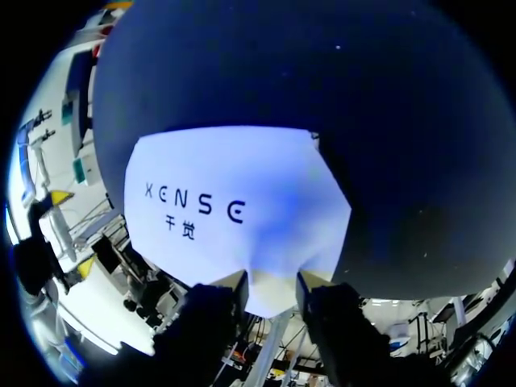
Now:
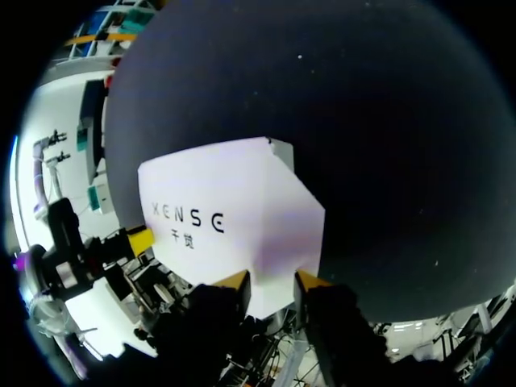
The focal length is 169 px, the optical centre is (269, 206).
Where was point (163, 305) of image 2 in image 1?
[150, 273]
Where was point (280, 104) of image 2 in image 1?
[316, 98]
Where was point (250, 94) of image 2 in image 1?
[282, 80]
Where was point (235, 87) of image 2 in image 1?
[264, 68]
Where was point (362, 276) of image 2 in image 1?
[362, 261]
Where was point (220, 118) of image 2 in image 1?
[243, 98]
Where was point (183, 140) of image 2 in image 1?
[194, 116]
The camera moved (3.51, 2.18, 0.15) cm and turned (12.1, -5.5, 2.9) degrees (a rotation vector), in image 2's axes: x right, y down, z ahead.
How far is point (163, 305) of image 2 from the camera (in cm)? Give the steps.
In image 1: (150, 273)
Lens distortion: too large to triangulate
Depth by eye: about 186.6 cm
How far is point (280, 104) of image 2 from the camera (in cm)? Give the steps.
In image 1: (316, 98)
Lens distortion: too large to triangulate
Depth by eye: about 12.2 cm
